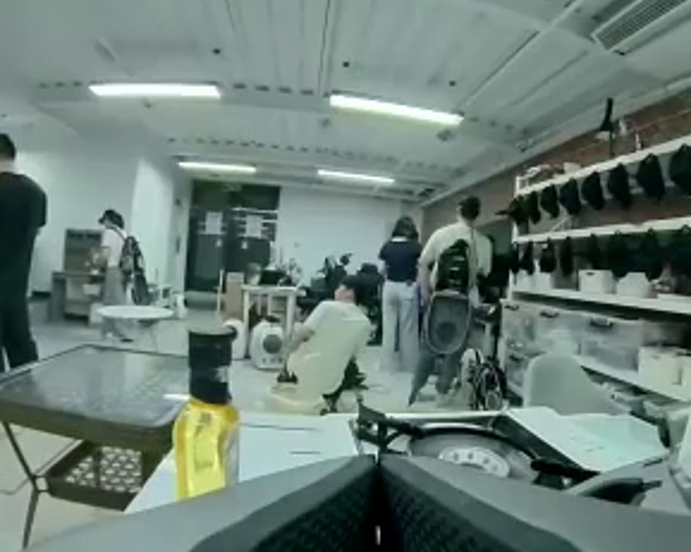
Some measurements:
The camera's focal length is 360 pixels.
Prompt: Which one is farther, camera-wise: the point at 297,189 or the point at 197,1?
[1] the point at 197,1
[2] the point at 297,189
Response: 2

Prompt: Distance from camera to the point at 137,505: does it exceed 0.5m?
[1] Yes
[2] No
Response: 2

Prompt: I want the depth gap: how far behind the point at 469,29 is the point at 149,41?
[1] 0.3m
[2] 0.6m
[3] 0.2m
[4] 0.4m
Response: 4

